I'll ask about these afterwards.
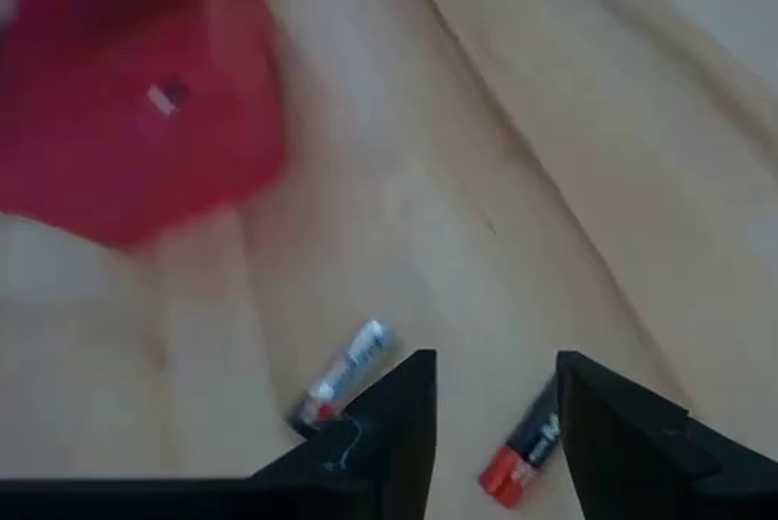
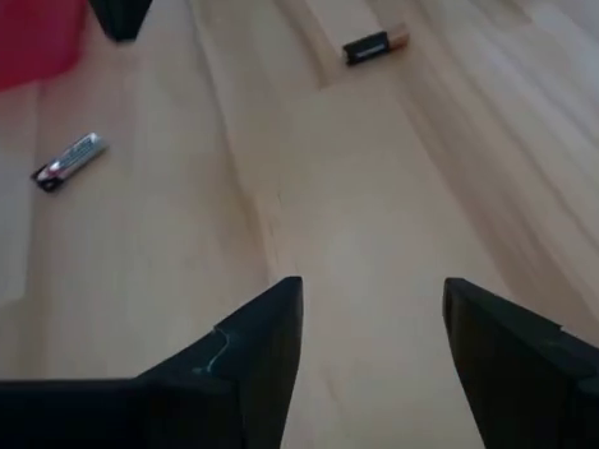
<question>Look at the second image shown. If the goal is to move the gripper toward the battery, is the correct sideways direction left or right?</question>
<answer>left</answer>
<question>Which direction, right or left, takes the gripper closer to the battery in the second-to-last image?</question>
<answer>right</answer>
